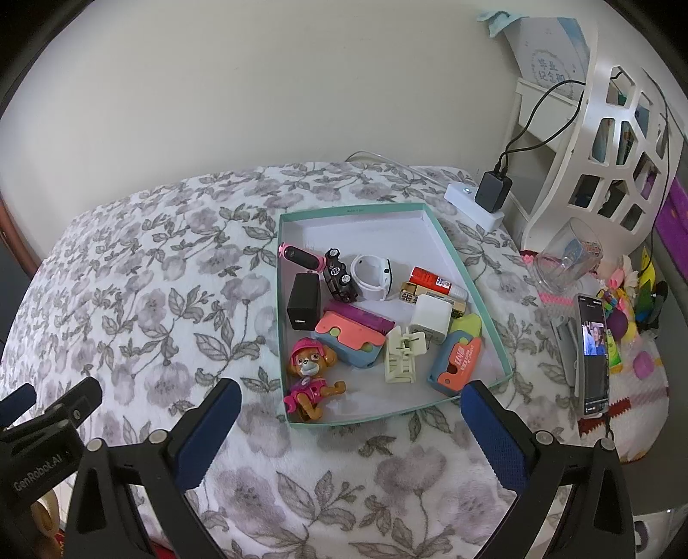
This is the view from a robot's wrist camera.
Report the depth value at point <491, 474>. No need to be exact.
20 cm.
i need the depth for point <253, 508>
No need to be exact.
18 cm.
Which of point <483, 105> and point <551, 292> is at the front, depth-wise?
Point <551, 292>.
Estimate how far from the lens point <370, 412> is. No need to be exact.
24 cm.
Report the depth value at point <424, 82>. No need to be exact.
40 cm.
